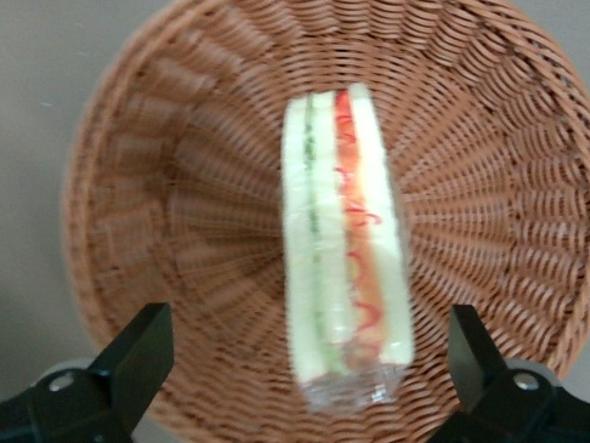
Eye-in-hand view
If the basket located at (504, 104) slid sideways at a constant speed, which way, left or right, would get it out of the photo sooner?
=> right
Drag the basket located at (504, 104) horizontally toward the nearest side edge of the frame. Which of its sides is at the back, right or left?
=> left
